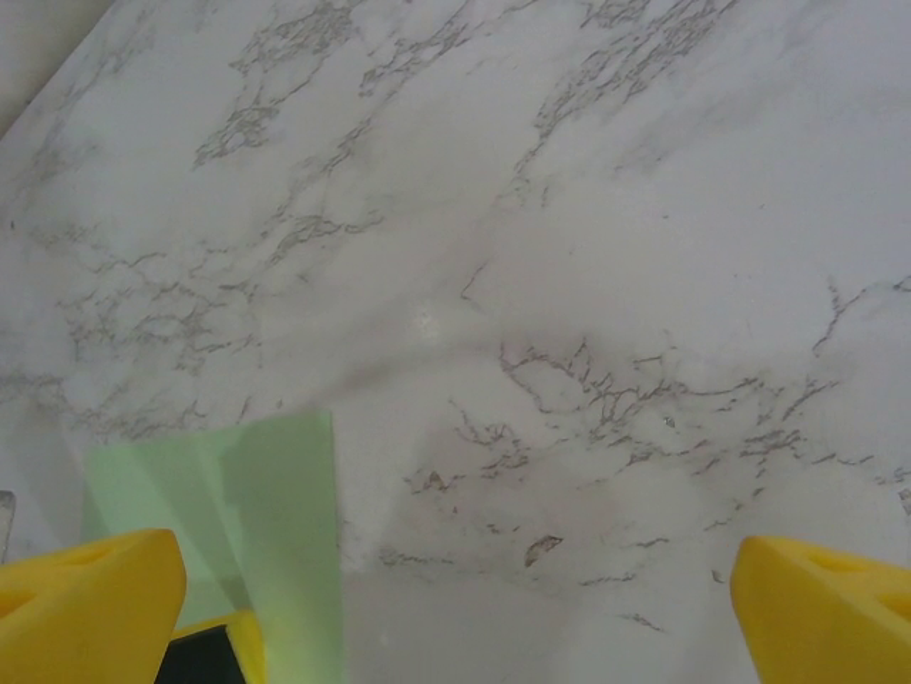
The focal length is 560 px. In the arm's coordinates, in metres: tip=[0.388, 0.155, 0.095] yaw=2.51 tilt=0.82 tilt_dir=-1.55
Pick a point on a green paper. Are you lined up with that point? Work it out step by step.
Green paper: pixel (245, 492)
Spot straight below the gripper: (612, 518)
Gap right in the picture: about -0.160 m
Gap up in the picture: about 0.001 m
Picture right, in the arm's axes = (cos(yaw), sin(yaw)) = (cos(2.51), sin(2.51)) = (-0.807, 0.590)
Picture up, in the arm's axes = (-sin(yaw), cos(yaw)) = (-0.590, -0.807)
Move = gap right * picture right + gap up * picture up = -0.160 * (-0.807, 0.590) + 0.001 * (-0.590, -0.807) = (0.129, -0.095) m
Goal = tip + move = (0.388, 0.155) + (0.129, -0.095) = (0.517, 0.060) m
Length of the move = sqrt(0.129^2 + (-0.095)^2) = 0.160 m
Lined up (within 0.02 m)? 0.160 >= 0.02, so no
